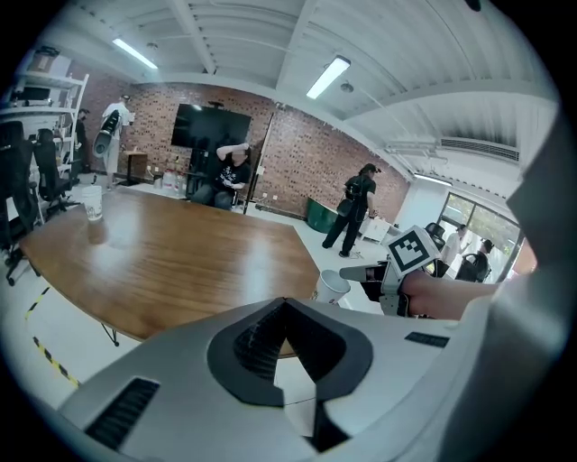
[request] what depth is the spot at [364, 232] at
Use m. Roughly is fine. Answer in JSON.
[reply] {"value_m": 3.8}
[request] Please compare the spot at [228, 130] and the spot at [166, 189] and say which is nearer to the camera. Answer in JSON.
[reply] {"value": "spot at [228, 130]"}
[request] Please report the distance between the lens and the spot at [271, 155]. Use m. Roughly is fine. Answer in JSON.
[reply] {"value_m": 2.8}
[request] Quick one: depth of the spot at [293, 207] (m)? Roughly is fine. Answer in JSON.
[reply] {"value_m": 3.4}
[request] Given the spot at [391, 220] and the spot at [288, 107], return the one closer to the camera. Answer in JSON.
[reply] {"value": "spot at [288, 107]"}
